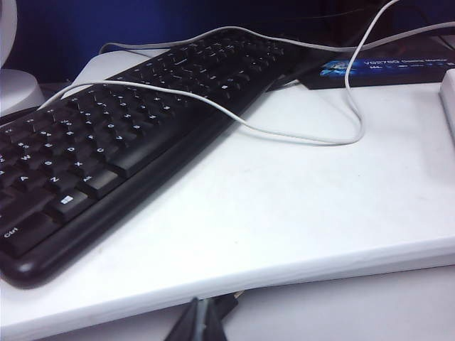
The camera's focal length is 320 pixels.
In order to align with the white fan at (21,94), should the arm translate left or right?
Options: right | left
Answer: left
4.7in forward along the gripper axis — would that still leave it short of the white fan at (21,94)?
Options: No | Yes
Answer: Yes
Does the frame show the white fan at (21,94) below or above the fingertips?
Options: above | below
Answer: above
